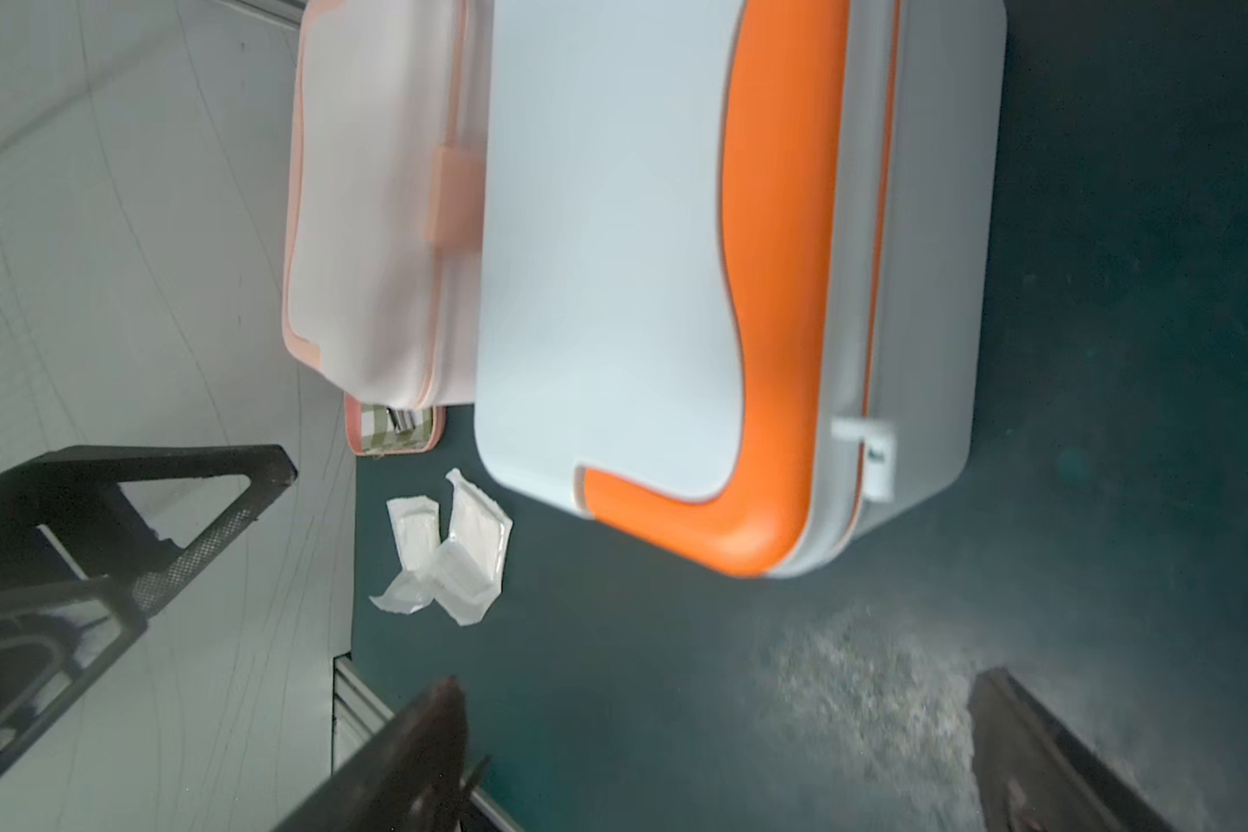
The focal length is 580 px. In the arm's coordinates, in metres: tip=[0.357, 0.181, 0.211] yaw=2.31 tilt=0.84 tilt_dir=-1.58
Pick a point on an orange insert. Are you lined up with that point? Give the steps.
Orange insert: pixel (739, 533)
Going straight down, the gripper lands at: (1005, 536)
Gap right in the image: about -0.028 m
Gap up in the image: about 0.018 m
Image right, in the arm's axes = (cos(yaw), sin(yaw)) = (cos(2.31), sin(2.31)) = (-0.674, 0.739)
Image up, in the arm's axes = (-sin(yaw), cos(yaw)) = (-0.739, -0.674)
Move = gap right * image right + gap up * image up = -0.028 * (-0.674, 0.739) + 0.018 * (-0.739, -0.674) = (0.006, -0.033) m
Goal = tip + move = (0.357, 0.181) + (0.006, -0.033) = (0.363, 0.148) m
Distance to move = sqrt(0.006^2 + (-0.033)^2) = 0.034 m
Lined up (within 0.02 m)? 0.034 >= 0.02, so no
